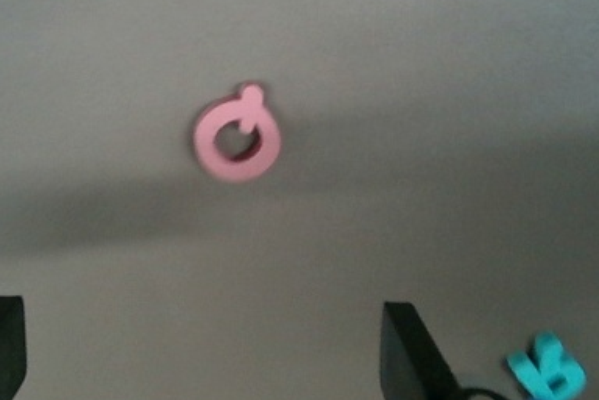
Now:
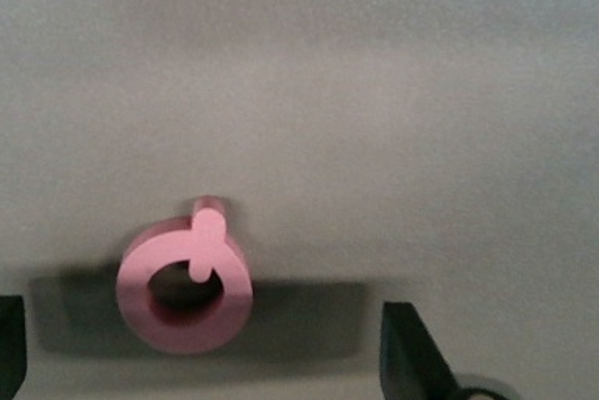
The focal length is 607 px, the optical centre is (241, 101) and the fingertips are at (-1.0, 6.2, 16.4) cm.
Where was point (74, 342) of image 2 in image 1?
[147, 192]
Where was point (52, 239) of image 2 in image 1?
[132, 118]
